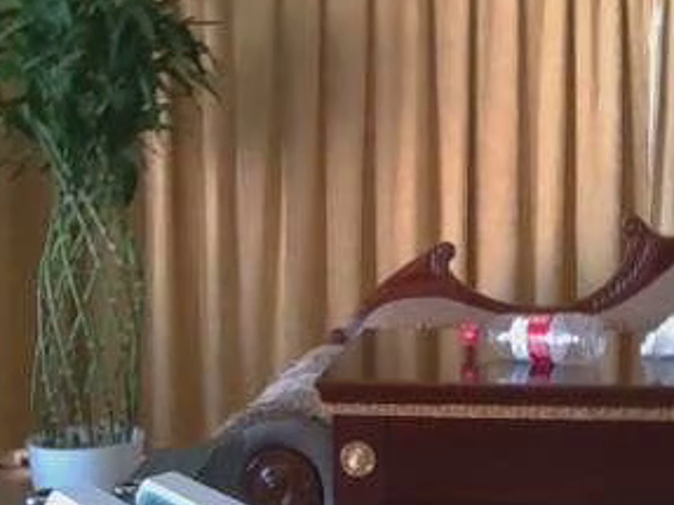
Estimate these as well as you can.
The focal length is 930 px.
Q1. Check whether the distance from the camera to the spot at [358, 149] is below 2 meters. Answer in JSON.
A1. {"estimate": false}

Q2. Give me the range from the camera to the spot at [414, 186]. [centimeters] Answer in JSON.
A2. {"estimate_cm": 327.2}

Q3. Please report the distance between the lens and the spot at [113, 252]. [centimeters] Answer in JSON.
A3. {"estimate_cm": 271.7}

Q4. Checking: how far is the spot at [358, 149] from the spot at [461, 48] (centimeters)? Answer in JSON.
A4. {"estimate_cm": 50.9}

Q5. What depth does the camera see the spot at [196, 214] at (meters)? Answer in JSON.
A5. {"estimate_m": 3.387}

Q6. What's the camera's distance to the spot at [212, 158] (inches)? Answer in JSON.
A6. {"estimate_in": 132.4}

